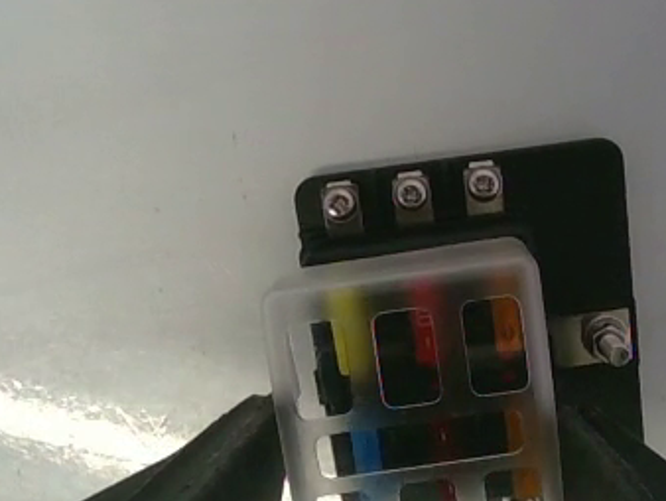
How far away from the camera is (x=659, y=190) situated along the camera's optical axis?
0.16m

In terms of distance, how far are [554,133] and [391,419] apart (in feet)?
0.23

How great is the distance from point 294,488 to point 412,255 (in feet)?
0.16

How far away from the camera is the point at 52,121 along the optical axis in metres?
0.18

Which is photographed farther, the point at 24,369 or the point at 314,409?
the point at 24,369

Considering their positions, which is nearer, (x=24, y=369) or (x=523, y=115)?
(x=523, y=115)

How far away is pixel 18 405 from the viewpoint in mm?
189

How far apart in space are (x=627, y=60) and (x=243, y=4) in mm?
81

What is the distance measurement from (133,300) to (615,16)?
122 millimetres

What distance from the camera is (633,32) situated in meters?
0.16

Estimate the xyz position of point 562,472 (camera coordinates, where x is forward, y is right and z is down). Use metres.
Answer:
(0.140, 0.044, 0.042)

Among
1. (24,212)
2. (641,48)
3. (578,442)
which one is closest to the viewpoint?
(578,442)

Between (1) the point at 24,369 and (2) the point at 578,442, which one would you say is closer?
(2) the point at 578,442

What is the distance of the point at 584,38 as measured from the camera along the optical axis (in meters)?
0.16

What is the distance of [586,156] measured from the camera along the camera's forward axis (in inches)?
6.36

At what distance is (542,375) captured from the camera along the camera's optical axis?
14.0cm

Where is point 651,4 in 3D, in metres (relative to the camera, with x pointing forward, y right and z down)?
(0.159, 0.067, -0.051)

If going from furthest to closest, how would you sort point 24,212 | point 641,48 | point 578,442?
point 24,212, point 641,48, point 578,442

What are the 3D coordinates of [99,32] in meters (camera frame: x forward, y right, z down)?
(0.175, -0.048, -0.045)

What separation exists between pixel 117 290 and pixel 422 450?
81 mm

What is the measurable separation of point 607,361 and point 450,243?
0.04 m

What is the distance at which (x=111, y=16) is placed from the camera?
0.17 metres

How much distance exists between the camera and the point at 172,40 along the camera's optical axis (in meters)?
0.17
